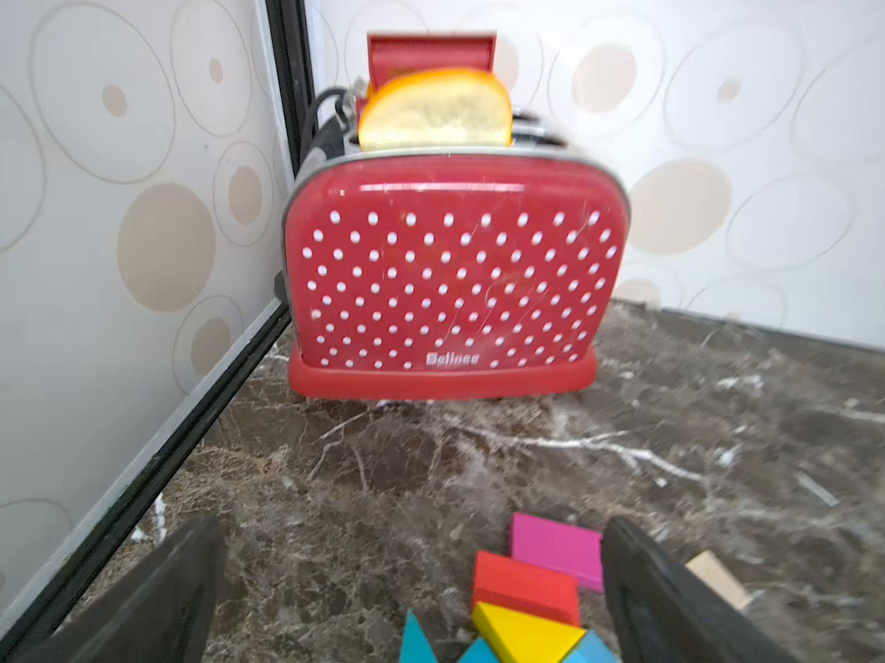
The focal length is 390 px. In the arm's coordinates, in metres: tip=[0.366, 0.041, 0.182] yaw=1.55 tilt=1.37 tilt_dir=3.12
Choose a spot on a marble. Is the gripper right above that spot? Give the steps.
Marble: at (361, 499)
Where the gripper would land: below the picture
Offset right in the picture ≈ -0.028 m
Offset up in the picture ≈ 0.100 m
Picture right, in the arm's axes = (cos(yaw), sin(yaw)) = (cos(1.55), sin(1.55)) = (0.021, 1.000)
Picture up, in the arm's axes = (-sin(yaw), cos(yaw)) = (-1.000, 0.021)
Move = offset right · picture right + offset up · picture up = -0.028 · (0.021, 1.000) + 0.100 · (-1.000, 0.021) = (-0.101, -0.026) m
Target = tip + move = (0.366, 0.041) + (-0.101, -0.026) = (0.265, 0.015) m
Length of the move = √((-0.101)² + (-0.026)²) = 0.104 m
Lined up (within 0.02 m)? 0.104 ≥ 0.02, so no
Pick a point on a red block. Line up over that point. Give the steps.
Red block: at (513, 585)
Where the gripper would land: below the picture
Offset right in the picture ≈ 0.068 m
Offset up in the picture ≈ 0.043 m
Picture right, in the arm's axes = (cos(yaw), sin(yaw)) = (cos(1.55), sin(1.55)) = (0.021, 1.000)
Picture up, in the arm's axes = (-sin(yaw), cos(yaw)) = (-1.000, 0.021)
Move = offset right · picture right + offset up · picture up = 0.068 · (0.021, 1.000) + 0.043 · (-1.000, 0.021) = (-0.042, 0.069) m
Target = tip + move = (0.366, 0.041) + (-0.042, 0.069) = (0.324, 0.110) m
Length of the move = √((-0.042)² + 0.069²) = 0.081 m
Lined up already (within 0.02 m)? 0.081 ≥ 0.02, so no
